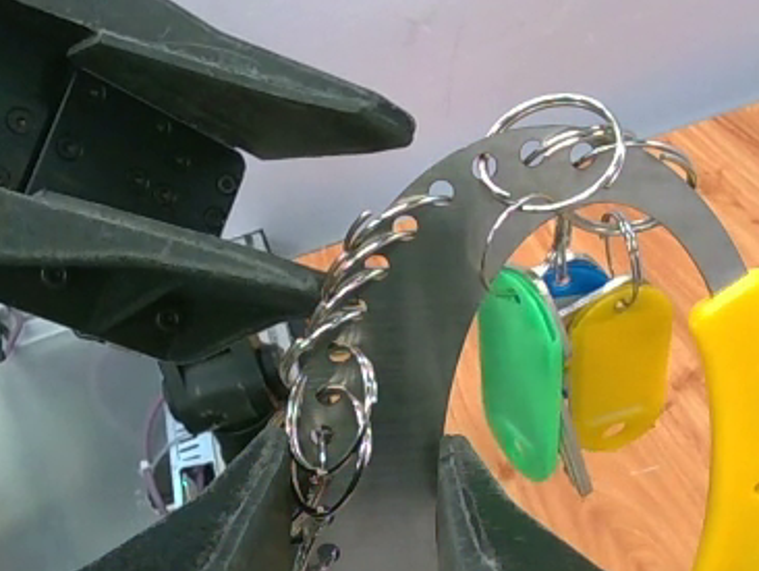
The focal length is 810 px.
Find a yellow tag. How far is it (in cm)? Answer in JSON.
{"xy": [621, 333], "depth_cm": 15.2}
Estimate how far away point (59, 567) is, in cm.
65.3
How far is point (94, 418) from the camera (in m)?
0.763
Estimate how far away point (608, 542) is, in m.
0.575
